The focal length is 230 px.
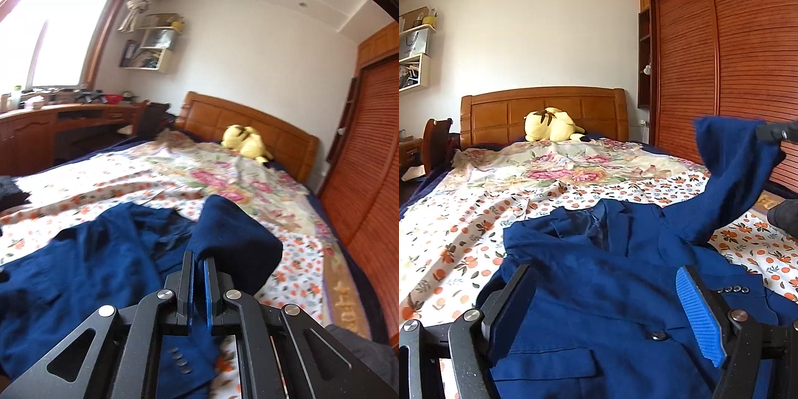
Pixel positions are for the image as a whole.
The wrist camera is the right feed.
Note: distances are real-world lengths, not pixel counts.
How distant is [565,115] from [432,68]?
135.0cm

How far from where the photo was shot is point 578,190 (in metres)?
0.841

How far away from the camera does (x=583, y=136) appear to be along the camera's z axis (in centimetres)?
166.9

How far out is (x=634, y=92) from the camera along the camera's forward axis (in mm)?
2101

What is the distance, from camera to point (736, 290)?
30.2 centimetres

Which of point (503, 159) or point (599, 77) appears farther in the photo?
point (599, 77)

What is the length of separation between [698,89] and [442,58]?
2068 millimetres

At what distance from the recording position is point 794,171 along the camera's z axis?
2.327ft

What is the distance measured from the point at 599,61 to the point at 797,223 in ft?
6.773

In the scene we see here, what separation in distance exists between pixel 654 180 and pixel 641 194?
0.603 ft

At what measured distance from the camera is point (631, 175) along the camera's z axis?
1007mm

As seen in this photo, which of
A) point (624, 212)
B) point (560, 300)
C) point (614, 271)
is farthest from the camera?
point (624, 212)

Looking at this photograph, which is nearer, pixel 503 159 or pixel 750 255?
pixel 750 255

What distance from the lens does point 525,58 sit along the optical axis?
1689 mm

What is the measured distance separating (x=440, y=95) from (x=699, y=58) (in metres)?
2.028

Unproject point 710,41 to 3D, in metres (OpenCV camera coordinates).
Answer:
(0.642, -0.935, 1.002)

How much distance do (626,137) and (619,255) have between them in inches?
71.92

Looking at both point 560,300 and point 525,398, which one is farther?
point 560,300

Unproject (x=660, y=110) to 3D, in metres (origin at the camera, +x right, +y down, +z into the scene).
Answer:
(0.492, -0.719, 1.707)

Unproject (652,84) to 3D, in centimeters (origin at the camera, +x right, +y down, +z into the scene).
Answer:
(42.4, -94.0, 167.8)

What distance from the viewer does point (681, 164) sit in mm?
1032

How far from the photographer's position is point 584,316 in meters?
0.277

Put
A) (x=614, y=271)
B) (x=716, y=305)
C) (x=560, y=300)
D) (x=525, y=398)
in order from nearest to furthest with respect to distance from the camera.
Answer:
(x=716, y=305), (x=525, y=398), (x=560, y=300), (x=614, y=271)
